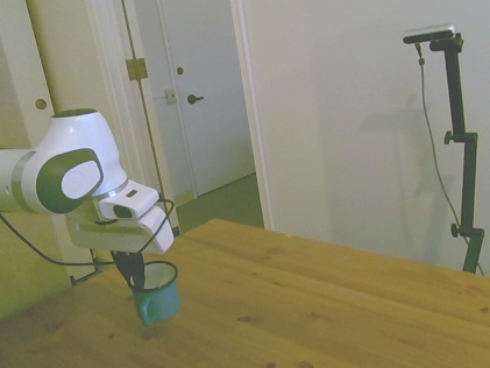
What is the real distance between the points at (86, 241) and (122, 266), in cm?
7.7
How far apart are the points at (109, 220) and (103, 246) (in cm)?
7.5
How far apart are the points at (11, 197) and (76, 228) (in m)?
0.184
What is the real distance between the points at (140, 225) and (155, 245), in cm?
4.2
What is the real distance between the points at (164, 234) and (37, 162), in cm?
22.7
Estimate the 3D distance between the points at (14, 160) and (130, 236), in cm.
21.6
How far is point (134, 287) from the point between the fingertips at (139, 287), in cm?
1.2
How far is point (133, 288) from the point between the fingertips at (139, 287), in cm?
1.2
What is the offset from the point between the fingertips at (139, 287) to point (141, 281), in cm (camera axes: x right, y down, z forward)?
0.8, -1.4, -1.1
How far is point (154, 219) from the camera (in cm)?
75.2
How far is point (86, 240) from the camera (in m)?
0.821
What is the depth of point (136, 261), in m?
0.822
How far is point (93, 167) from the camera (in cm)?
68.1
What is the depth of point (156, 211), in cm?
76.4
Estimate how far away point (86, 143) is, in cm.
69.1
